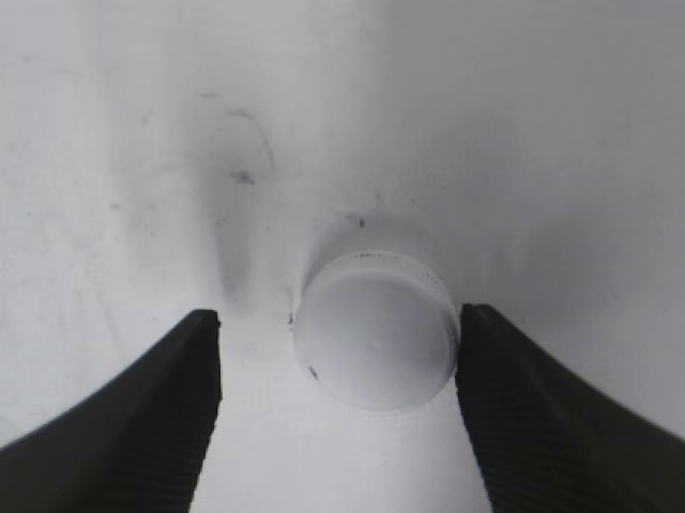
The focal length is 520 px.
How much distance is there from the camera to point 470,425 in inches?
4.42

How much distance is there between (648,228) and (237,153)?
0.307 ft

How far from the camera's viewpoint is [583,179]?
11.4 cm

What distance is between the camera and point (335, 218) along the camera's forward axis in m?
0.125

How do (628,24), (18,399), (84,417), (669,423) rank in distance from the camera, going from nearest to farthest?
(84,417) → (628,24) → (669,423) → (18,399)

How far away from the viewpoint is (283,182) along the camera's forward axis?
0.124 meters

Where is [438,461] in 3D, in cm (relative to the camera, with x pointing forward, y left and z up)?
(14.5, -2.6, -6.1)

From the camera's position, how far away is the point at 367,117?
11.6 cm

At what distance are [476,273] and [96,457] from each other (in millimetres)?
88

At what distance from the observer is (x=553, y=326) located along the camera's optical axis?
0.127 m

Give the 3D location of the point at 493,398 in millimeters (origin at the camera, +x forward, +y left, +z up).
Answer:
(98, -28, -30)

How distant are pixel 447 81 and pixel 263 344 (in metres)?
0.081

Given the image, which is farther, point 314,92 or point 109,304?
point 109,304

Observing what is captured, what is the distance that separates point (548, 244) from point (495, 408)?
4.2 cm

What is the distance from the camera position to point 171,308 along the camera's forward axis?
140 millimetres

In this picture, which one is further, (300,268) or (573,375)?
(300,268)

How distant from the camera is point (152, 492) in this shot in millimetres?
82
